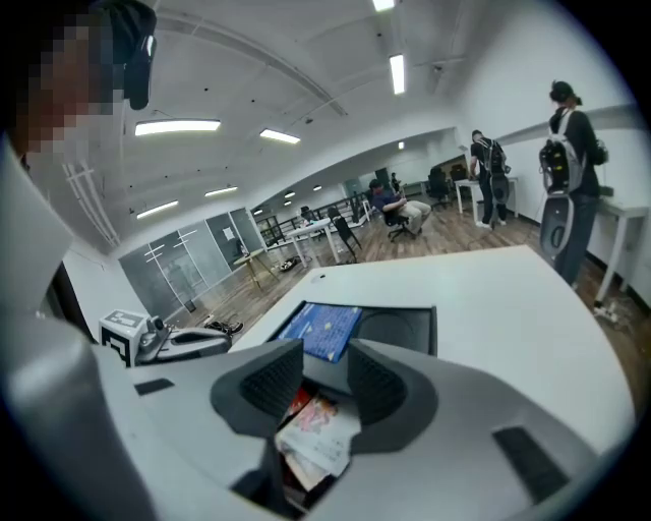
Work out how far the point at (229, 159) is from the camera's viewpoint.
11 ft.
How far from the camera would you say the point at (403, 232) is?
10 ft.
Give me the range from the camera to the point at (190, 316).
9 ft.
Quick one: depth of the point at (220, 206)?
16 ft.
The point at (287, 153) is how far from the camera?
13 ft.
